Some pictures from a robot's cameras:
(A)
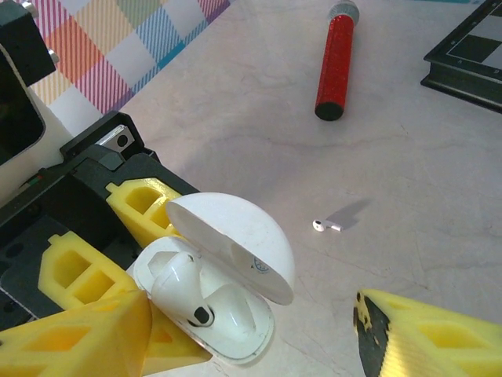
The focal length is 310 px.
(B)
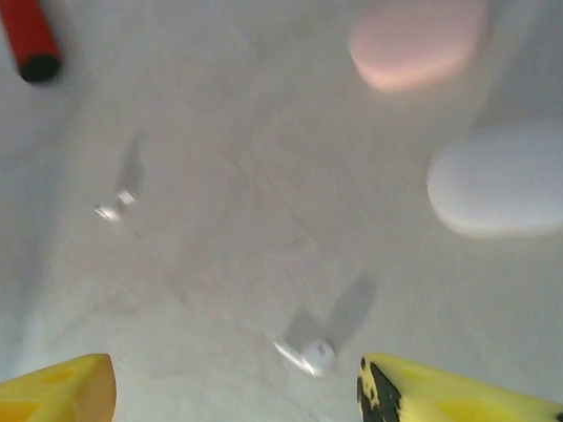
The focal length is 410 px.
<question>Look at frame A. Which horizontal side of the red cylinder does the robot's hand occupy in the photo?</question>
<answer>left</answer>
